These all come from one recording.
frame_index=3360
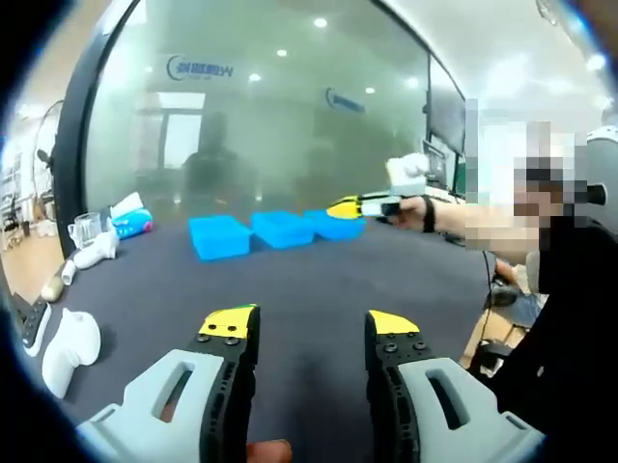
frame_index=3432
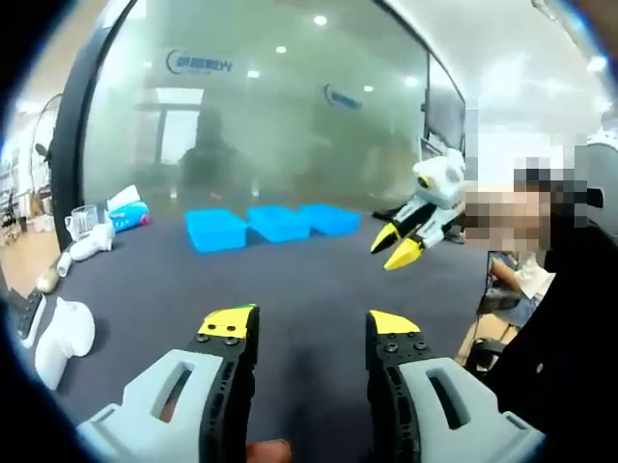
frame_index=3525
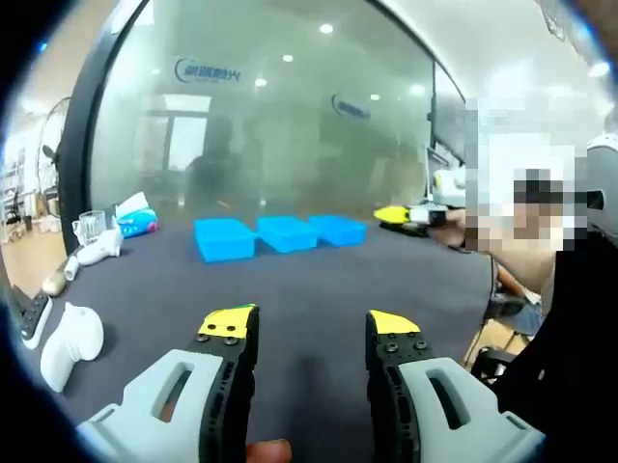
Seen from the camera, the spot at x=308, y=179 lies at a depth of 0.805 meters.
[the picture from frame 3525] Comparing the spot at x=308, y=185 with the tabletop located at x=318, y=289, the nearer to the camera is the tabletop located at x=318, y=289.
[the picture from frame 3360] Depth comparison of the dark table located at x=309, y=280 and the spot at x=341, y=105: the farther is the spot at x=341, y=105.
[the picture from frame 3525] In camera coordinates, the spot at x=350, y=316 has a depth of 0.263 meters.
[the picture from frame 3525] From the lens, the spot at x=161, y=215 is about 0.526 meters away.
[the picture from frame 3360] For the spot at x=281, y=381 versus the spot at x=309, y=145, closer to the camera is the spot at x=281, y=381.
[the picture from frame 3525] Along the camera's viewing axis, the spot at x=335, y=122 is 0.801 meters out.
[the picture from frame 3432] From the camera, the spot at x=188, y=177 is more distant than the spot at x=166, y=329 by 0.391 meters.
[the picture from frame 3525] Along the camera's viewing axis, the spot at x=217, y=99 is 0.526 meters out.
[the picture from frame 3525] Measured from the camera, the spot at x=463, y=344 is 0.187 meters away.
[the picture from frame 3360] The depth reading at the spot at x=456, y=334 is 0.204 meters.
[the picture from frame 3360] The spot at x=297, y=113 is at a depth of 0.704 meters.
